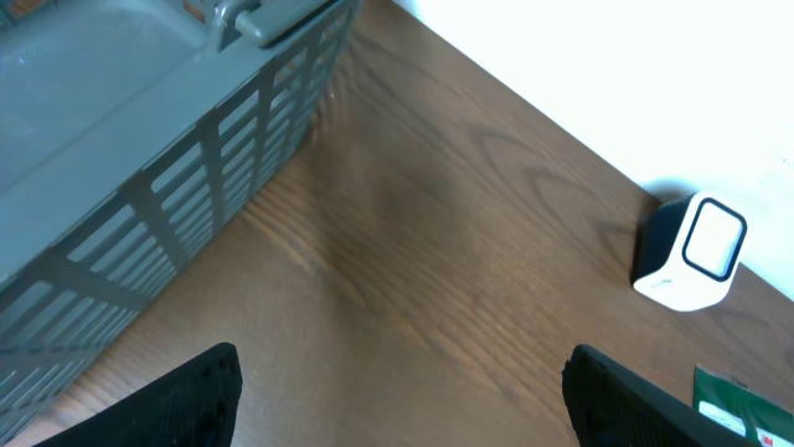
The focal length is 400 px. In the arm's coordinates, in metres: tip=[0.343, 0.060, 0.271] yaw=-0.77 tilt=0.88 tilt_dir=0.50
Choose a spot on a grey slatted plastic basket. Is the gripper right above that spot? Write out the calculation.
Grey slatted plastic basket: pixel (150, 132)
Spot straight below the gripper: (286, 374)
Error right in the picture ≈ -0.068 m
Error up in the picture ≈ 0.060 m
Picture right, in the arm's axes = (cos(yaw), sin(yaw)) = (cos(-0.77), sin(-0.77)) = (0.718, -0.696)
Picture up, in the arm's axes = (-sin(yaw), cos(yaw)) = (0.696, 0.718)
Move = error right × picture right + error up × picture up = -0.068 × (0.718, -0.696) + 0.060 × (0.696, 0.718) = (-0.007, 0.090) m
Target = tip + move = (0.343, 0.060) + (-0.007, 0.090) = (0.336, 0.150) m
Distance to move = √((-0.007)² + 0.090²) = 0.090 m
Lined up (within 0.02 m)? 0.090 ≥ 0.02, so no
